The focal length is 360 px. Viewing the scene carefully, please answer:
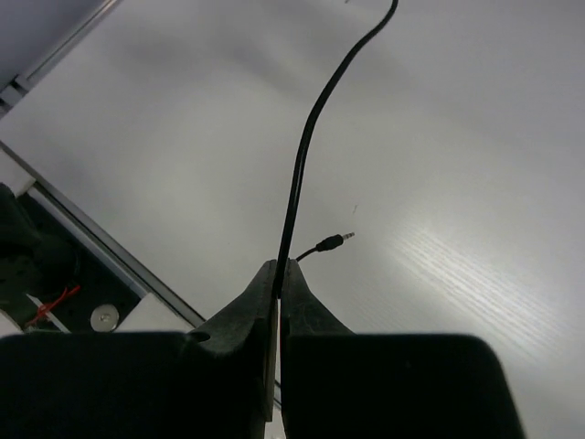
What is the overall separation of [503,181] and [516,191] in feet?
0.055

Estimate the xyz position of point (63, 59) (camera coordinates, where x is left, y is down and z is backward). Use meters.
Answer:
(0.309, -0.217, -0.479)

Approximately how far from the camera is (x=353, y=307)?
1.175 ft

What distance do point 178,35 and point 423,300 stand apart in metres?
0.442

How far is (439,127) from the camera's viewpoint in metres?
0.400

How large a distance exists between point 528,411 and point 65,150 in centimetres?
56.8

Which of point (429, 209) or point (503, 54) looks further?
point (503, 54)

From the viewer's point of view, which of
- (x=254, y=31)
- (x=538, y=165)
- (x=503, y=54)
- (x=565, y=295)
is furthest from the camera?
(x=254, y=31)

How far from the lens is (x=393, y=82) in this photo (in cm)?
42.1

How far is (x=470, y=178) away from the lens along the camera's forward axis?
38.2 centimetres

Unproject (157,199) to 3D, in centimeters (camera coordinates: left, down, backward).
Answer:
(15.5, -2.5, -41.0)

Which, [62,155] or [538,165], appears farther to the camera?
[62,155]

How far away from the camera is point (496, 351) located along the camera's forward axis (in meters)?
0.335

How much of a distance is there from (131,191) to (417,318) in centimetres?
34.1

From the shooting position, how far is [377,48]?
436 mm

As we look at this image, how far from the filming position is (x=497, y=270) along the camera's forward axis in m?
0.354

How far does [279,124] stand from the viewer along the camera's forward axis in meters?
0.421

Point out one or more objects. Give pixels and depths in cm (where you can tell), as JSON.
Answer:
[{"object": "thin black cord", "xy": [306, 137]}, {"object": "plug", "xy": [334, 241], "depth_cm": 37.8}]
